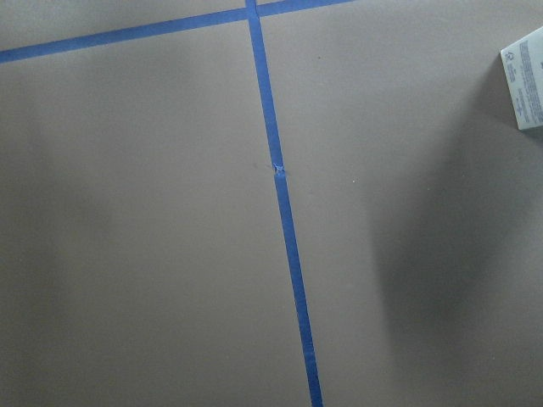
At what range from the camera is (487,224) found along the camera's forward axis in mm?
339

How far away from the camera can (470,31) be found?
1.078ft

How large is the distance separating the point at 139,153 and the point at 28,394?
9.32 inches

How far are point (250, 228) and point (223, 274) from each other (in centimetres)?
4.6

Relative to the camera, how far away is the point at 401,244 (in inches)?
13.39

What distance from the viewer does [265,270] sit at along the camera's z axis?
0.341 metres

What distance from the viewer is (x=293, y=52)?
33.1 centimetres

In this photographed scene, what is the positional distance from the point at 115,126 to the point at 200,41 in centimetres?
10.1

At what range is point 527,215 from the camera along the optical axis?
13.30 inches

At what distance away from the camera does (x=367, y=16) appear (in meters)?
0.328

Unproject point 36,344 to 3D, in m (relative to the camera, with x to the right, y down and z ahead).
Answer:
(-0.206, 0.122, 0.345)

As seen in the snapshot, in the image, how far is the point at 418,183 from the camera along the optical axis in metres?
0.337

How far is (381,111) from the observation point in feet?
1.094

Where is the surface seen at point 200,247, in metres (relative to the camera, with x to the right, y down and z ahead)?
(-0.061, 0.036, 0.340)

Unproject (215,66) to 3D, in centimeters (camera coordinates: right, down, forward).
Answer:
(-4.7, -11.7, 33.1)

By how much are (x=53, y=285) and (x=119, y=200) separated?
0.095 meters

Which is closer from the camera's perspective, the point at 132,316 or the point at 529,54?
the point at 529,54

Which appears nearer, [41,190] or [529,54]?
[529,54]

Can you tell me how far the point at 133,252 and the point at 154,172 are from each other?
71 mm

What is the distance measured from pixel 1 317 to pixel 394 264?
1.134 ft
